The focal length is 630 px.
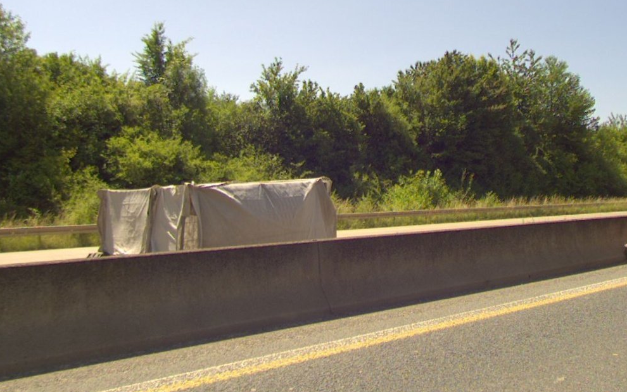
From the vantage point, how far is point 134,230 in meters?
17.9

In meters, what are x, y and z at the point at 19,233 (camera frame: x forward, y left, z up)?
(22.02, 10.18, -1.25)

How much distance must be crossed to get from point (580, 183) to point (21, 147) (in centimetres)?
4619

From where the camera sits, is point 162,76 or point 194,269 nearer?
point 194,269

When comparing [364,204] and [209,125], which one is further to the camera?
[209,125]

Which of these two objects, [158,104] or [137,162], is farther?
[158,104]

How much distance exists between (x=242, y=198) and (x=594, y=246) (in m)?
6.58

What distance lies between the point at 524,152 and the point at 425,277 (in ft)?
160

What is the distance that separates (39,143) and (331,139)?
18.6 metres

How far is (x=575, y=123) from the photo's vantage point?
6030 centimetres

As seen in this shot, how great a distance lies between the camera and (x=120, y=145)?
29322 mm

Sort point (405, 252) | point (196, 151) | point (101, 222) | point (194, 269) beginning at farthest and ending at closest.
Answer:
point (196, 151) > point (101, 222) > point (405, 252) > point (194, 269)

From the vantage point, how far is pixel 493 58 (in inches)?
2086

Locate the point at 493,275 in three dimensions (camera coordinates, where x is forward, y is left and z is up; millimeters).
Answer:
(9176, -2630, -1117)

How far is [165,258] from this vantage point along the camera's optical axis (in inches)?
239

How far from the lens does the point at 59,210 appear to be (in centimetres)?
2712

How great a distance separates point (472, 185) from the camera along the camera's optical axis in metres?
47.3

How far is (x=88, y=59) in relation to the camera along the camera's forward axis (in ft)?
110

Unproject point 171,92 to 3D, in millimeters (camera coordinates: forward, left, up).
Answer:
(34399, 7762, 5447)

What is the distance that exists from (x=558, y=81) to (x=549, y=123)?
5868mm

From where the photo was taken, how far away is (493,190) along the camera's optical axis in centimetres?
4502

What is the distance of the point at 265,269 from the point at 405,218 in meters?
28.3

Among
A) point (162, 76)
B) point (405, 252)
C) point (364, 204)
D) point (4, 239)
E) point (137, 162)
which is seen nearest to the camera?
point (405, 252)
